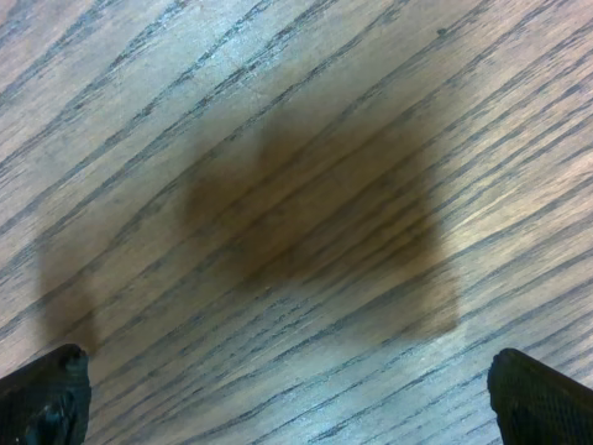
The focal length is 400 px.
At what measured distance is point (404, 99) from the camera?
95mm

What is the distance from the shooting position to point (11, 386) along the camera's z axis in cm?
7.3

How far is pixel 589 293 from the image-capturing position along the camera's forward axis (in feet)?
0.358

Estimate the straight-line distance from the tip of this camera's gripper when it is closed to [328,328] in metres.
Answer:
0.016

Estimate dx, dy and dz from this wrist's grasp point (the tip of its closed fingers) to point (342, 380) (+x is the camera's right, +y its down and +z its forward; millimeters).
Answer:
(13, 10, 17)

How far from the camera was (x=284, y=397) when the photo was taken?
0.112m

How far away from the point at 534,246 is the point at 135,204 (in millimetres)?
103

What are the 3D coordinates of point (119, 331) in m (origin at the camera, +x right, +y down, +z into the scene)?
(-0.047, 0.029, 0.105)

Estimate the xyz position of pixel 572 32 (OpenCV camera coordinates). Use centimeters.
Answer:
(6.6, -4.5, 9.3)

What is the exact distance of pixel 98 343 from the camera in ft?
0.347

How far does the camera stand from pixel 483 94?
9.6 cm

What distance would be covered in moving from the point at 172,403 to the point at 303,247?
5.7 centimetres

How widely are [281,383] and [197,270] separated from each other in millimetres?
40

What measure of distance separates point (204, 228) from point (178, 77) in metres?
0.036

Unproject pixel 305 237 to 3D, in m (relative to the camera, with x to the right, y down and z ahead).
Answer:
(0.002, 0.004, 0.102)

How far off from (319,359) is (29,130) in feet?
0.302

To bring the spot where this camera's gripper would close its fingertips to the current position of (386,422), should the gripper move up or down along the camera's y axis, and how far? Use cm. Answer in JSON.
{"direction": "down", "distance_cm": 2.3}

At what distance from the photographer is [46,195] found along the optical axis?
9.6 cm

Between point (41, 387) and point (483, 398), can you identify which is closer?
point (41, 387)

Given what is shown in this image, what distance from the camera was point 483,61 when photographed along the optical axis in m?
0.094

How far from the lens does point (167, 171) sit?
0.097 m

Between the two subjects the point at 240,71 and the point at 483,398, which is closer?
the point at 240,71

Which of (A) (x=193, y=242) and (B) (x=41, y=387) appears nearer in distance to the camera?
(B) (x=41, y=387)

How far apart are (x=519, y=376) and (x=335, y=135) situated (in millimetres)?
66

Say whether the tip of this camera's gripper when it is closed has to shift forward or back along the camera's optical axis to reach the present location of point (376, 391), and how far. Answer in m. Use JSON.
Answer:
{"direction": "forward", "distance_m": 0.018}
